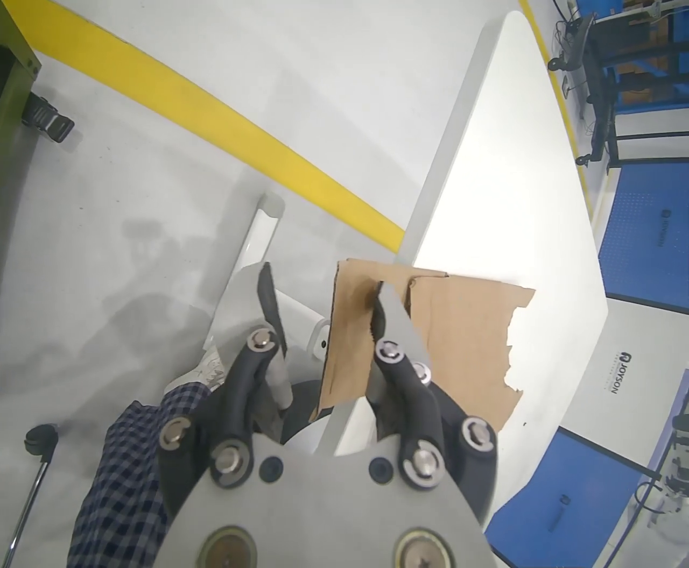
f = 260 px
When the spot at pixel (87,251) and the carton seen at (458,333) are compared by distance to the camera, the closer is the carton seen at (458,333).
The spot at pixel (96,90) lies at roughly 45 centimeters from the camera.
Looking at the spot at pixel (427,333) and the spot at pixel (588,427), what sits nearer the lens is the spot at pixel (427,333).
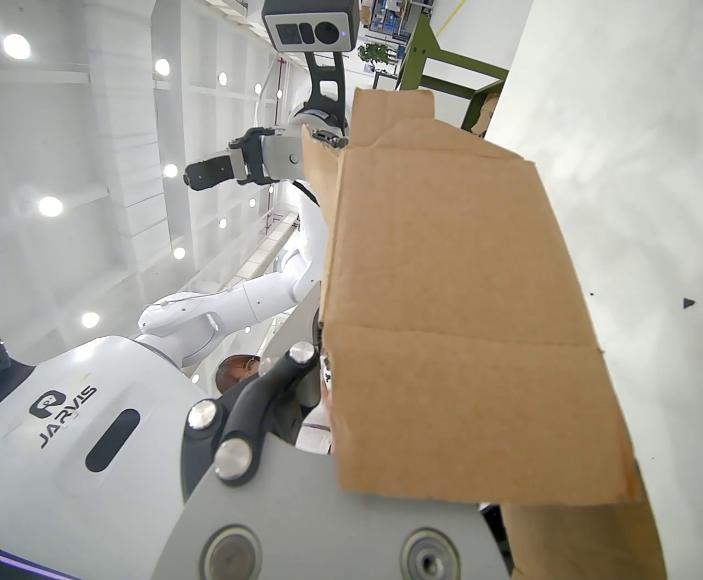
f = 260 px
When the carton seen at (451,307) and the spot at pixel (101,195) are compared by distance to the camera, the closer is the carton seen at (451,307).
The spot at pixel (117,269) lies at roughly 396 centimeters from the camera.
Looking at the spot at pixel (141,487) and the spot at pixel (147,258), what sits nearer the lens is the spot at pixel (141,487).
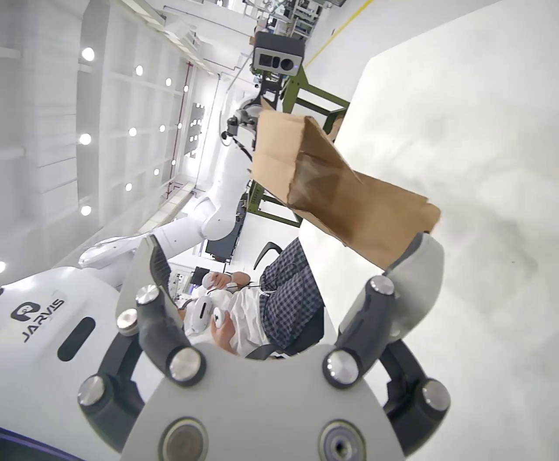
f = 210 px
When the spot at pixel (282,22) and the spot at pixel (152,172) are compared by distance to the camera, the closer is the spot at pixel (282,22).
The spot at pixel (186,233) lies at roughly 55 centimeters from the camera.
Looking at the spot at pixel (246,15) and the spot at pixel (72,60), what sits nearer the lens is the spot at pixel (72,60).
